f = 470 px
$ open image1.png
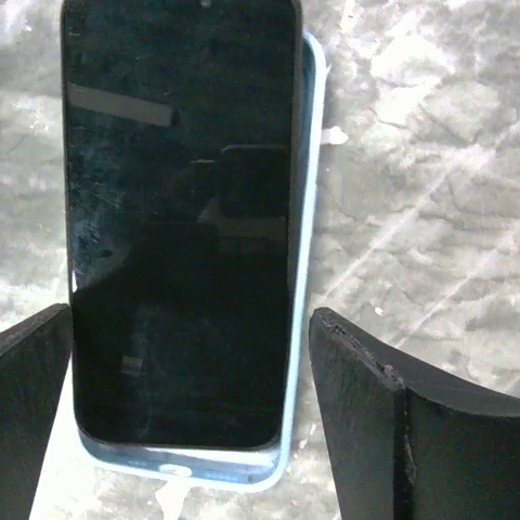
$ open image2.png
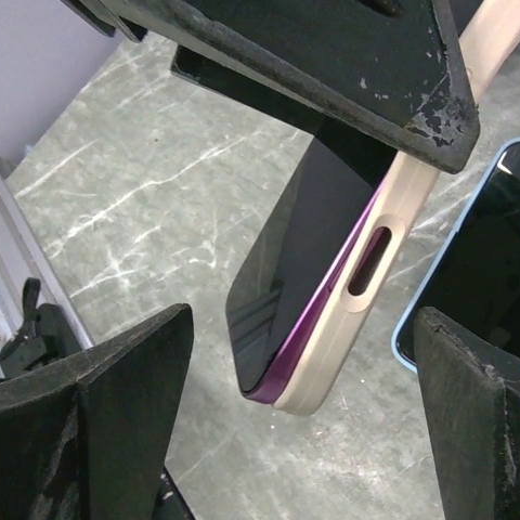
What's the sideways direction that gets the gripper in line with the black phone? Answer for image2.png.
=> Right.
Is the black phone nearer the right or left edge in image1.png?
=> Left.
